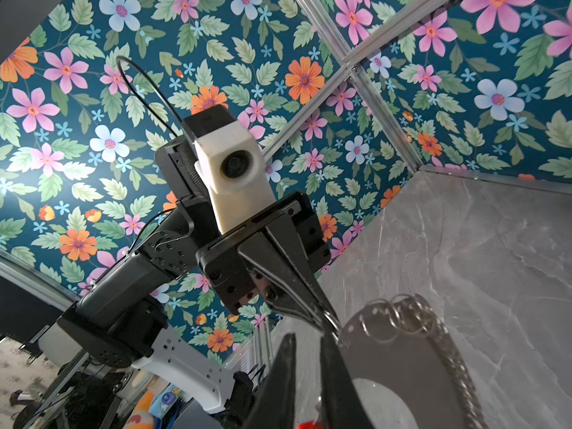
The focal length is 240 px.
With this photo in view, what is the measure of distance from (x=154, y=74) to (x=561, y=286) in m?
0.935

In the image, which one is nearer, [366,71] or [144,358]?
[144,358]

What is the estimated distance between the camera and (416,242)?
58.3cm

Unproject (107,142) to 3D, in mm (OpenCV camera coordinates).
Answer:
(-472, -182, 680)

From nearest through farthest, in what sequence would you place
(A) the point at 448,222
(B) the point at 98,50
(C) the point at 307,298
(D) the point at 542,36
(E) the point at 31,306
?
(C) the point at 307,298
(D) the point at 542,36
(A) the point at 448,222
(B) the point at 98,50
(E) the point at 31,306

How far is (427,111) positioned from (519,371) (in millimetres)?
544

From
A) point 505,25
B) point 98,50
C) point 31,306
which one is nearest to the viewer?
point 505,25

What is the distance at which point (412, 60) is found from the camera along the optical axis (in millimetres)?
518

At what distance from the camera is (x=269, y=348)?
0.759 metres

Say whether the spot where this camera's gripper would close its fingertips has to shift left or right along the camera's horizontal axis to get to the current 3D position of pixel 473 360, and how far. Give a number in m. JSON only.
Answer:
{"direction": "right", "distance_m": 0.284}

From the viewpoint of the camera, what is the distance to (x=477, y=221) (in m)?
0.494

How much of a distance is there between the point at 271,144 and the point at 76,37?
0.516 metres

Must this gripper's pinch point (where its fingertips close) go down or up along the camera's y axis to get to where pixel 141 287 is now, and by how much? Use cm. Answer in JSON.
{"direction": "down", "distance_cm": 3.4}

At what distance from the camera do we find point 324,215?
32.83 inches

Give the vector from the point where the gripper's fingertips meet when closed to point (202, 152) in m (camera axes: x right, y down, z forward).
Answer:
(-0.054, -0.081, 0.046)

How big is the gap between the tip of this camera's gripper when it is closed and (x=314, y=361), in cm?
57.0

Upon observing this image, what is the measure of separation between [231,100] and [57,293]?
0.709m

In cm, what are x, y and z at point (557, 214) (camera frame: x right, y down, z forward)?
(48.1, 0.0, 38.5)

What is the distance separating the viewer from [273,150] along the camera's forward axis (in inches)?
28.26

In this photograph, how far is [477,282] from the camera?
0.418m

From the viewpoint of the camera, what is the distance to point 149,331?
43.1cm

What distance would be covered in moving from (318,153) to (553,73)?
1.769 feet

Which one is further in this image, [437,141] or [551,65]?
[437,141]

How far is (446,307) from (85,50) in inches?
38.43

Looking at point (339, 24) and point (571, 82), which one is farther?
point (339, 24)

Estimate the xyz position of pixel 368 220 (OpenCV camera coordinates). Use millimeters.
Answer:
(306, 18, 864)

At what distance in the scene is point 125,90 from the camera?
656 millimetres
